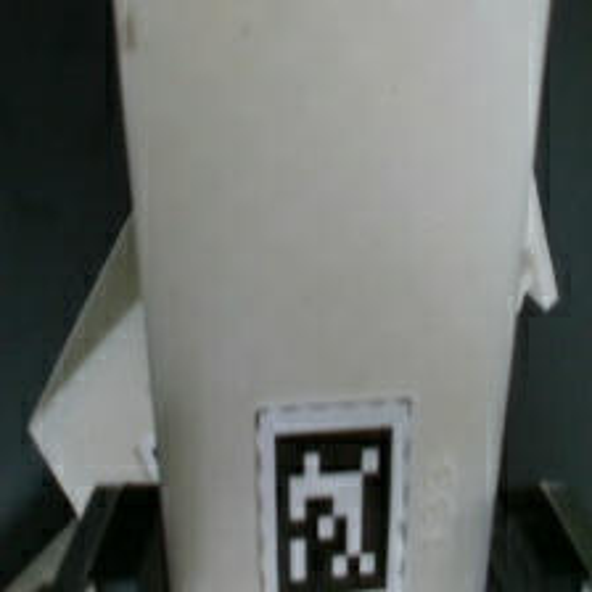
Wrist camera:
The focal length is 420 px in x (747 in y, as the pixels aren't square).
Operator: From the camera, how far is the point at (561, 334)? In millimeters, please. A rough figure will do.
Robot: ~270 mm
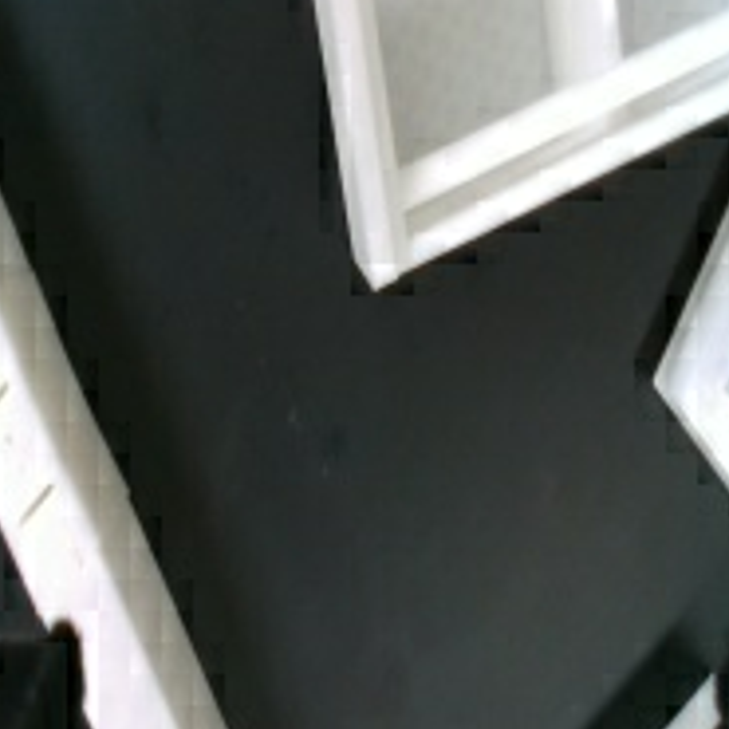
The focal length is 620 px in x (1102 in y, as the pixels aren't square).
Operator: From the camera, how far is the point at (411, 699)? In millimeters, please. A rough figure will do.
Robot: ~223 mm
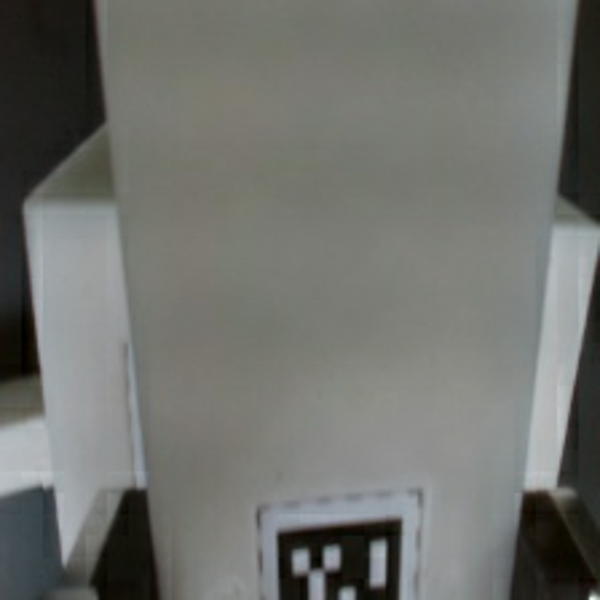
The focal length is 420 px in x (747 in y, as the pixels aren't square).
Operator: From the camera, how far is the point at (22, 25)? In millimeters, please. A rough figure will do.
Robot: ~193 mm
